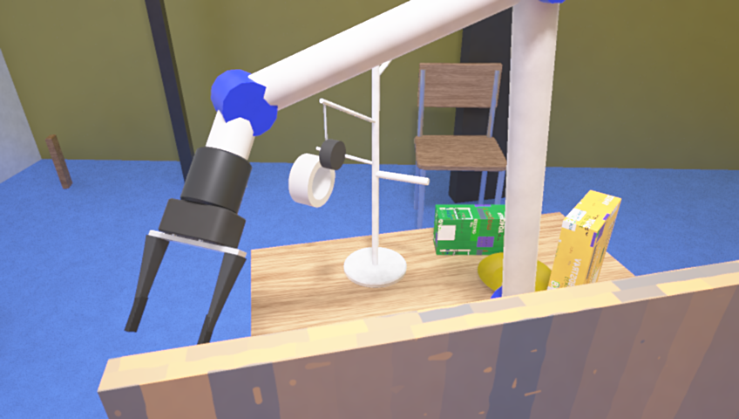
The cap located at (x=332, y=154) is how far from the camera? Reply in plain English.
Maybe 72.3 cm.
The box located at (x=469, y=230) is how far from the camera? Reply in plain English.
Maybe 106.6 cm.
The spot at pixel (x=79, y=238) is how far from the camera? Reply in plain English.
Maybe 251.6 cm.
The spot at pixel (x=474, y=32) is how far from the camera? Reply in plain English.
Maybe 237.0 cm.
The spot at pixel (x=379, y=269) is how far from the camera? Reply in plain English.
Maybe 103.0 cm.
